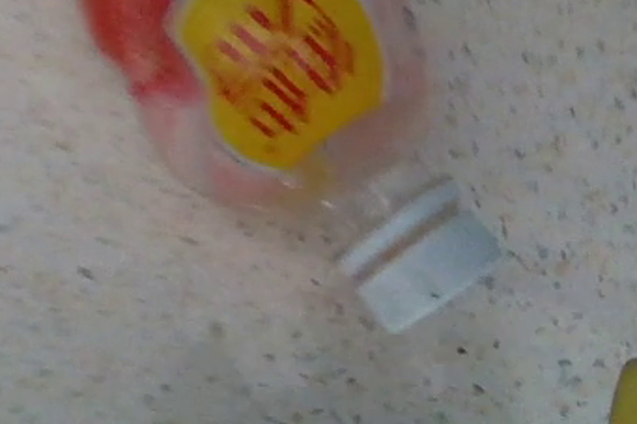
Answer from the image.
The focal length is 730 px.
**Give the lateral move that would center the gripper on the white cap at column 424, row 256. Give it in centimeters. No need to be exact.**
3 cm to the right

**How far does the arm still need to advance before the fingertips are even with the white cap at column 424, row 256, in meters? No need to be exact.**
0.05 m

